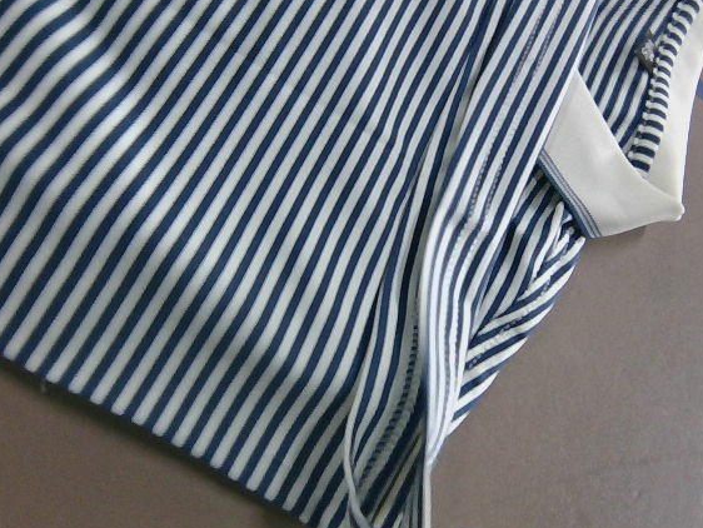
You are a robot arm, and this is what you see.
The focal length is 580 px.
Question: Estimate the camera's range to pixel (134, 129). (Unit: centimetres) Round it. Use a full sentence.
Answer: Pixel (134, 129) sits 19 centimetres from the camera.

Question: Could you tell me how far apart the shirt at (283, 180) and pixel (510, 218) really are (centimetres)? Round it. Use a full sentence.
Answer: distance from the shirt at (283, 180) to pixel (510, 218) is roughly 9 centimetres

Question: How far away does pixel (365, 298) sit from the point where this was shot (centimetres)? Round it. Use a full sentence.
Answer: From where the picture was taken, pixel (365, 298) is about 20 centimetres away.

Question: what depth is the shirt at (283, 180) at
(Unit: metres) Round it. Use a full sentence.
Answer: From the lens, the shirt at (283, 180) is about 0.20 metres away.

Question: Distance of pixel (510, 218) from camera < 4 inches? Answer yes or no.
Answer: no

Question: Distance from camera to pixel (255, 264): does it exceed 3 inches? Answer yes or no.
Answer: yes

